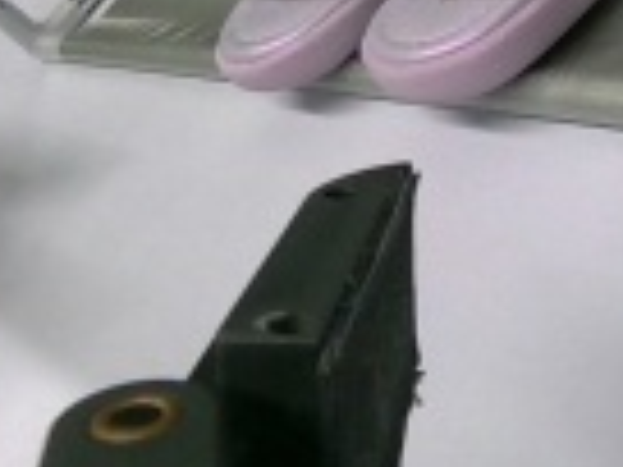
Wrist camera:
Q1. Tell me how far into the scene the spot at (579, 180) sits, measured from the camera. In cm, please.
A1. 19.8 centimeters

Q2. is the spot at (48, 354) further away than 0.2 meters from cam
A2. Yes

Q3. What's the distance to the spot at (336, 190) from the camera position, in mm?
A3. 101 millimeters

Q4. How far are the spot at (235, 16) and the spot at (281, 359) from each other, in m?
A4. 0.229 meters

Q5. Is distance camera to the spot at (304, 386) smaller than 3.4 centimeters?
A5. No

